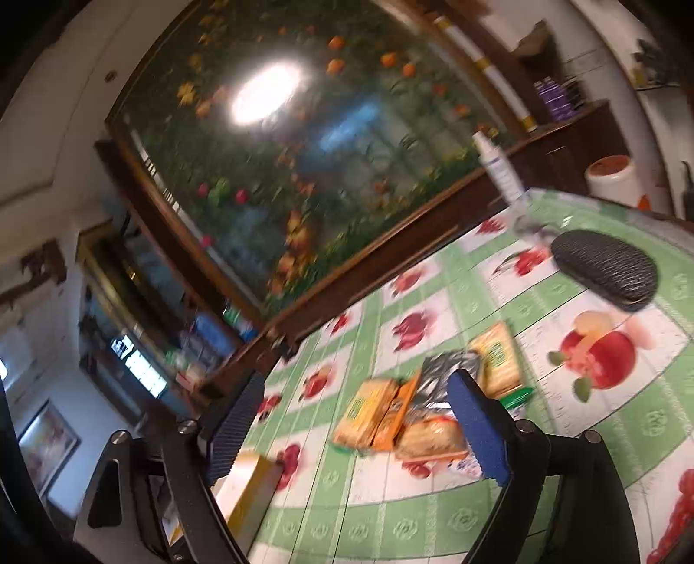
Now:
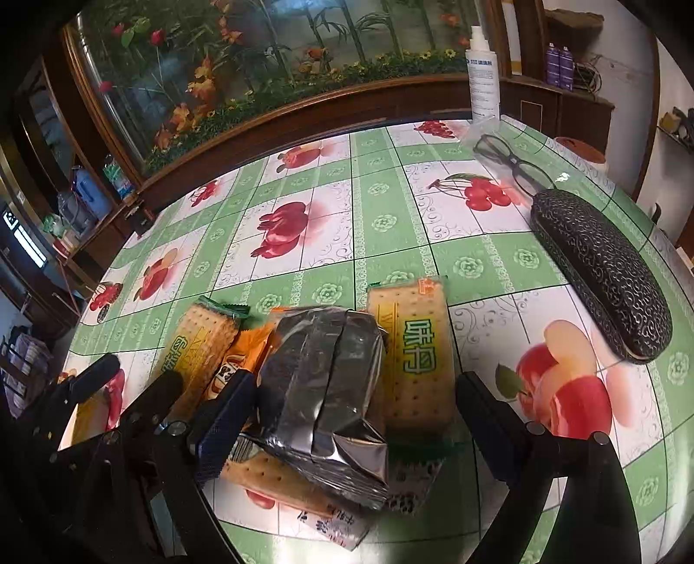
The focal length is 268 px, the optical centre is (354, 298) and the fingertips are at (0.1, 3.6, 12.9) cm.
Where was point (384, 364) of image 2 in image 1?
[480, 368]
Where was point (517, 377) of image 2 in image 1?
[561, 353]
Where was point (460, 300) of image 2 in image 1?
[521, 330]
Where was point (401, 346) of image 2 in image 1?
[488, 358]
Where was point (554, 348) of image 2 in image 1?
[581, 328]
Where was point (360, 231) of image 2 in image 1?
[459, 316]
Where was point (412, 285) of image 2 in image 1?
[490, 329]
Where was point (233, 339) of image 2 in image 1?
[396, 392]
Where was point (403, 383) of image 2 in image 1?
[491, 373]
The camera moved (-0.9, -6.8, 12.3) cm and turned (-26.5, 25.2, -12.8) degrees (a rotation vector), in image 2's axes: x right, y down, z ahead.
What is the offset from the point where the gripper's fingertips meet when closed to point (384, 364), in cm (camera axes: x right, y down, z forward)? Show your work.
Match in image 1: (480, 368)
Lens distortion: too large to triangulate
Depth ≈ 13.0 cm
Right of the camera = (x − centre x) × depth / focal length = (384 − 354) × 13.0 / 268 = 1.5 cm
Down from the camera = (y − centre y) × depth / focal length = (364 − 298) × 13.0 / 268 = 3.2 cm
Offset = (right, down, depth) − fingertips = (1.5, 3.2, 13.0) − (0.1, 3.6, 12.9) = (1.4, -0.4, 0.1) cm
Between the fingers? yes
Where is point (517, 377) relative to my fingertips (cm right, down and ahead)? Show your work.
Match in image 1: (561, 353)
Lens distortion: too large to triangulate
Depth ≈ 12.6 cm
Right of the camera ≈ 9.2 cm
Down from the camera ≈ 4.4 cm
Offset = (right, down, depth) − fingertips = (9.2, 4.4, 12.6) − (0.1, 3.6, 12.9) = (9.1, 0.8, -0.3) cm
Between the fingers? no
